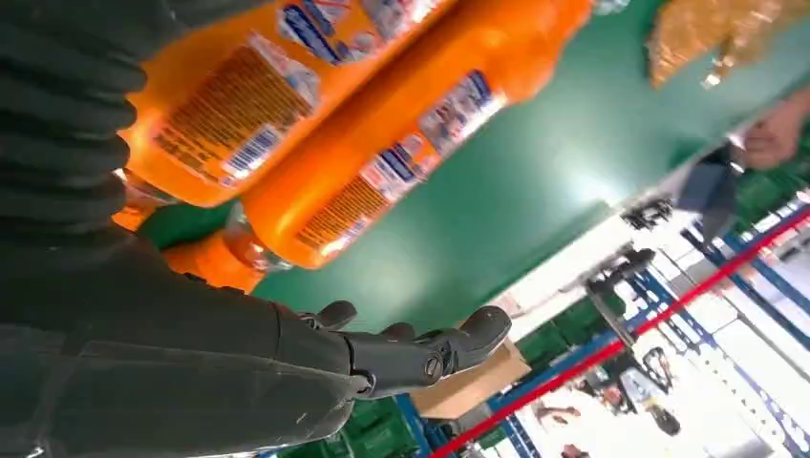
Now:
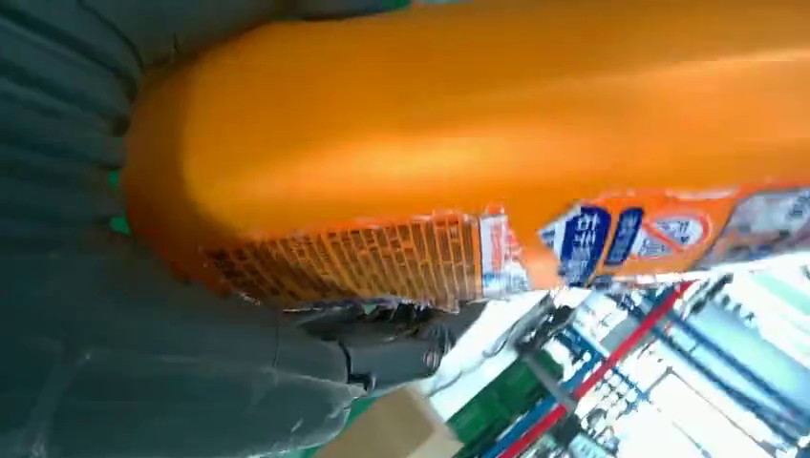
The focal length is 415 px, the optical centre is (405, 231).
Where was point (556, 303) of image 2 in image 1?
[636, 246]
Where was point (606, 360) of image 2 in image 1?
[674, 302]
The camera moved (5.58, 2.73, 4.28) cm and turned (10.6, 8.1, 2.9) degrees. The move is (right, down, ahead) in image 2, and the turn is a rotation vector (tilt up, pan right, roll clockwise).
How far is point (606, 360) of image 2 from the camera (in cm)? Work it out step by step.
Same point in image 1: (674, 302)
Lens distortion: small
Corrected for the turn = (674, 302) rotated by (-10.6, -8.1, -2.9) degrees = (612, 363)
Disparity in x = 612 - 606 = 6 px, too small to triangulate
Depth by eye ~ 228.6 cm
